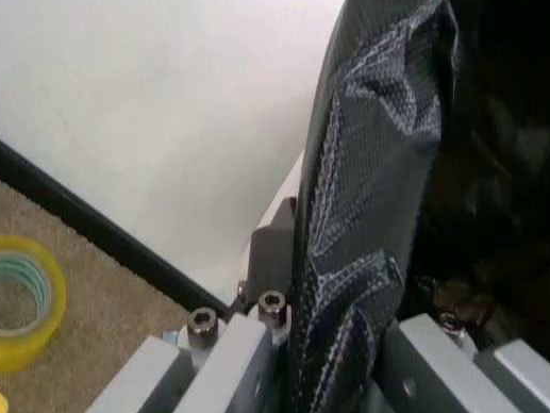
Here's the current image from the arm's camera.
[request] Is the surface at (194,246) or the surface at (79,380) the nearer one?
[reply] I'd say the surface at (79,380).
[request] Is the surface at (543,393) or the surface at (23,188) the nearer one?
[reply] I'd say the surface at (543,393).
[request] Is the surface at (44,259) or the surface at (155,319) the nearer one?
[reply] I'd say the surface at (44,259).
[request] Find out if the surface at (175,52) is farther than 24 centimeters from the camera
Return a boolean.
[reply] true
